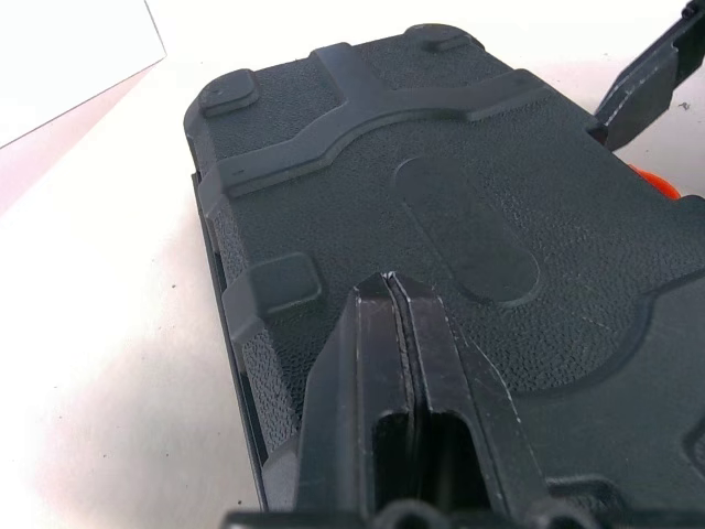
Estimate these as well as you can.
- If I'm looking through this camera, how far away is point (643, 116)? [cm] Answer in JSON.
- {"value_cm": 16.0}
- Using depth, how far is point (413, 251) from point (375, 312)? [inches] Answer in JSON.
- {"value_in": 1.9}
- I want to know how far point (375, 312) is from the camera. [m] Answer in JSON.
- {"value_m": 0.073}
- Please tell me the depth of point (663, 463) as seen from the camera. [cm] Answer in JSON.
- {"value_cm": 8.2}
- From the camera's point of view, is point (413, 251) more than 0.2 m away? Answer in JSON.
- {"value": false}
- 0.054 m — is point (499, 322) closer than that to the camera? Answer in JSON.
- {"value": false}
